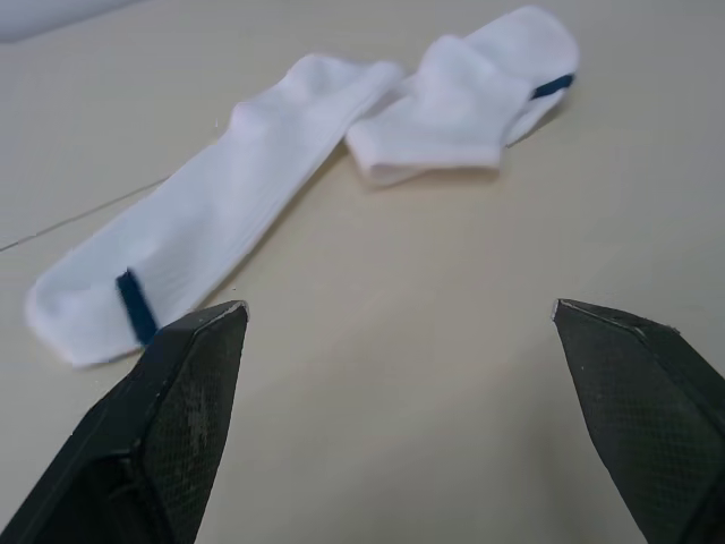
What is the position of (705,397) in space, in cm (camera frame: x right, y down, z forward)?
(4.6, 1.7, 6.0)

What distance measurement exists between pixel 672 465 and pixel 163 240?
21.0 centimetres

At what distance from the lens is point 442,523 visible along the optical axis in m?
0.103

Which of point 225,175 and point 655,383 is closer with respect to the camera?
point 655,383

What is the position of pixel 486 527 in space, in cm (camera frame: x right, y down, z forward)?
(2.8, 5.8, 10.1)

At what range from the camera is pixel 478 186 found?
0.201m

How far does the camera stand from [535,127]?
22.3 centimetres

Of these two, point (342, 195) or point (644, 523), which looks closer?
point (644, 523)

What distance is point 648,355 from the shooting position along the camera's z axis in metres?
0.070

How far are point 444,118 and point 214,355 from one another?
0.199m

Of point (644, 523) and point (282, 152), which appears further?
point (282, 152)

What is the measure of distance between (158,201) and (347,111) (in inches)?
4.58

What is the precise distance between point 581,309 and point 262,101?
253mm

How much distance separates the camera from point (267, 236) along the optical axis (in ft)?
0.669

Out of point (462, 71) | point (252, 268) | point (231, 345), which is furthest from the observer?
point (462, 71)

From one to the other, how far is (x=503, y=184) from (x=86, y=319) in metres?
0.187

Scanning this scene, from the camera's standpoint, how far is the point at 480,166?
0.209 metres

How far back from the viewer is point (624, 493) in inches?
2.97

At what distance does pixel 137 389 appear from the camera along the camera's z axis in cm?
6.3

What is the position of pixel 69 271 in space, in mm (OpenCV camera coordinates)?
(-139, 0, 209)

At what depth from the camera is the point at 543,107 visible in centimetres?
23.1

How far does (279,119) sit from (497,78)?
0.424 ft

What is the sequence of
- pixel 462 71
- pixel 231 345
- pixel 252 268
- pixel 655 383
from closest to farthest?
pixel 655 383, pixel 231 345, pixel 252 268, pixel 462 71
